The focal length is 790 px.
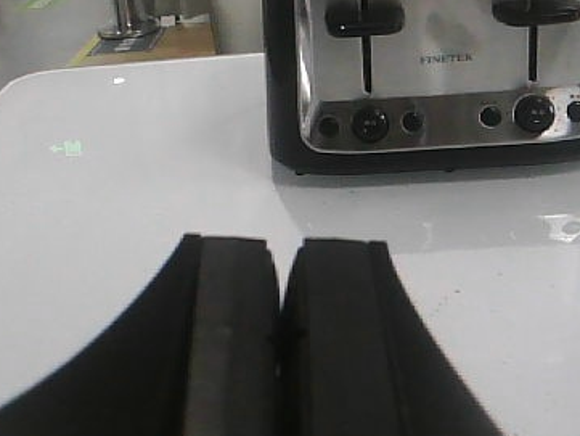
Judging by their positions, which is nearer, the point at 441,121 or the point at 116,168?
the point at 441,121

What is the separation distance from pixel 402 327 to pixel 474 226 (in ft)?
1.430

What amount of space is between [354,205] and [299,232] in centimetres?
5.1

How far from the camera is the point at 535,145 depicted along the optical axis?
560mm

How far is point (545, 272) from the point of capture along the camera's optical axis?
465 mm

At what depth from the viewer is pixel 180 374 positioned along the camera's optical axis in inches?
3.37

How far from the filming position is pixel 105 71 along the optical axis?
890 mm

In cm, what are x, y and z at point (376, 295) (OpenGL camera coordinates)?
(1.1, -1.0, -10.3)

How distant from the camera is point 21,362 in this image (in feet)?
1.439

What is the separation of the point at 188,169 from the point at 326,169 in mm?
124

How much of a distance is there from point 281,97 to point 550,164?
0.673 feet

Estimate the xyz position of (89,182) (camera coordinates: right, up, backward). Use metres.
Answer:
(-0.161, 0.028, -0.634)

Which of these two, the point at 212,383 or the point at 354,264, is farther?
the point at 354,264

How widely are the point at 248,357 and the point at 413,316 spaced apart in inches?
0.87

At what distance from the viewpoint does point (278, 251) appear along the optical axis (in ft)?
1.689

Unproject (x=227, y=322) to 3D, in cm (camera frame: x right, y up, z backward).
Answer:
(-0.8, -1.2, -9.7)

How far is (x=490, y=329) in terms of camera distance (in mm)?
424

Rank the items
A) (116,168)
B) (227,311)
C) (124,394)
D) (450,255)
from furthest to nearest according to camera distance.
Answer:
1. (116,168)
2. (450,255)
3. (227,311)
4. (124,394)

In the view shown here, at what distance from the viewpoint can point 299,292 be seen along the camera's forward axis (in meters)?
0.104

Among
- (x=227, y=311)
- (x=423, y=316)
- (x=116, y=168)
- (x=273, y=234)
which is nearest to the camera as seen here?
(x=227, y=311)

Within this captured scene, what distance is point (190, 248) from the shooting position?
4.49 inches

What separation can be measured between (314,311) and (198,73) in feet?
2.586

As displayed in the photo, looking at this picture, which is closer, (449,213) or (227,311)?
(227,311)
